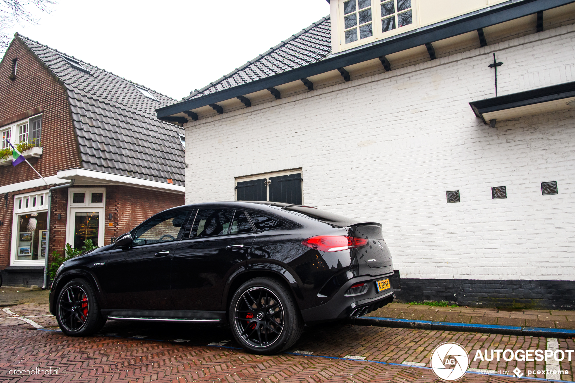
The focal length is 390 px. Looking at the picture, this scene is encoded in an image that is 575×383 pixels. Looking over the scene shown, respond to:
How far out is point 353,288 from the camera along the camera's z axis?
12.1 feet

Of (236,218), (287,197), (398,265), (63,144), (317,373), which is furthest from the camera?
(63,144)

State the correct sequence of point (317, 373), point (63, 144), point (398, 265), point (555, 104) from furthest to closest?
point (63, 144) → point (398, 265) → point (555, 104) → point (317, 373)

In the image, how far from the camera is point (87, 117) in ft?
38.6

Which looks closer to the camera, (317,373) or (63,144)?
(317,373)

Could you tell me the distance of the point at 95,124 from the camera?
1188 centimetres

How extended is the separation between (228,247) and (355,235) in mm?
1329

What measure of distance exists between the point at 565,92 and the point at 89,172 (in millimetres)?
10698

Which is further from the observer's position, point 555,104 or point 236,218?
point 555,104

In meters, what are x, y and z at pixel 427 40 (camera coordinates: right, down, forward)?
(2.27, -2.45, 6.32)

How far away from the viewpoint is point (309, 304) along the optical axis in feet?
12.0

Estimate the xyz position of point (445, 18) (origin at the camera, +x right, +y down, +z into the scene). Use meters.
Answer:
(2.81, -3.08, 6.95)

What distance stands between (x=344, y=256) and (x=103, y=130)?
1062 cm

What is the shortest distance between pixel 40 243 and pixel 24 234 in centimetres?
99

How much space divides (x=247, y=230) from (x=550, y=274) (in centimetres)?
437

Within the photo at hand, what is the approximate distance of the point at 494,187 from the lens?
5.95m

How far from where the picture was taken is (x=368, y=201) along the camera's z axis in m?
7.02

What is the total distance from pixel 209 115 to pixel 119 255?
531 cm

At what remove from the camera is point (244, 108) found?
29.0 feet

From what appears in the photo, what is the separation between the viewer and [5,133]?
13.9 m

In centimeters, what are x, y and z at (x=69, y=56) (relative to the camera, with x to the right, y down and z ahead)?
(-871, -538, 1555)

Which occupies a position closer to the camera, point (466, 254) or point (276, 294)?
point (276, 294)

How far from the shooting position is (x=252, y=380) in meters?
3.17
